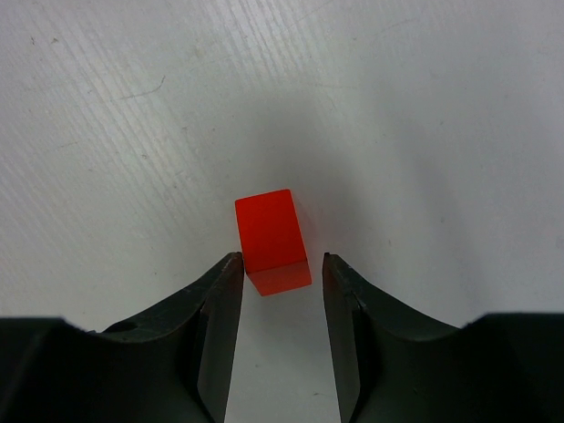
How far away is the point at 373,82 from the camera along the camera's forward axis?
0.480 ft

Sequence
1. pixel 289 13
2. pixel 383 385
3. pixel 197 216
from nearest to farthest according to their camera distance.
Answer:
pixel 383 385
pixel 289 13
pixel 197 216

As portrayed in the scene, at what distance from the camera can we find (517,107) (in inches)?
5.96

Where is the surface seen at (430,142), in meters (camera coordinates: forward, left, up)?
(0.154, -0.064, 0.030)

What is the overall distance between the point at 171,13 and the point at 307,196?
0.091 metres

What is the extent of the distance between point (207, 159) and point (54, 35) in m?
0.074

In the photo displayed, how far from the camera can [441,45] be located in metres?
0.143

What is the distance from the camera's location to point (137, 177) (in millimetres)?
153

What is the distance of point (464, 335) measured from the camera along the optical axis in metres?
0.040

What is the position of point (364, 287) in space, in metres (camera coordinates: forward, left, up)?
(0.101, -0.023, -0.021)

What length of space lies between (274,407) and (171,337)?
0.151 metres

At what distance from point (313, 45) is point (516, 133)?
0.096 meters

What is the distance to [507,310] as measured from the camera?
7.08 inches

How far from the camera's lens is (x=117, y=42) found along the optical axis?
13.8 cm

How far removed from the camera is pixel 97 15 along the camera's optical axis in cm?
13.5

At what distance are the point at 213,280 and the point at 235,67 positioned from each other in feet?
0.280

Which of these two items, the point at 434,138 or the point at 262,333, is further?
the point at 262,333

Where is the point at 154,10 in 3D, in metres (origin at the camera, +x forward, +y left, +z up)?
(0.136, 0.049, 0.077)

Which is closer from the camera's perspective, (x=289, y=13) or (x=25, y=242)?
(x=289, y=13)

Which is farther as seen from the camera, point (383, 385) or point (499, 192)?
point (499, 192)

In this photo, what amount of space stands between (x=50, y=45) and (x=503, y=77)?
0.183 meters

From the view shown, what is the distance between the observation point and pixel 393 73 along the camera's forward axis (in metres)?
0.146

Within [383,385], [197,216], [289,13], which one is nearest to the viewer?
[383,385]
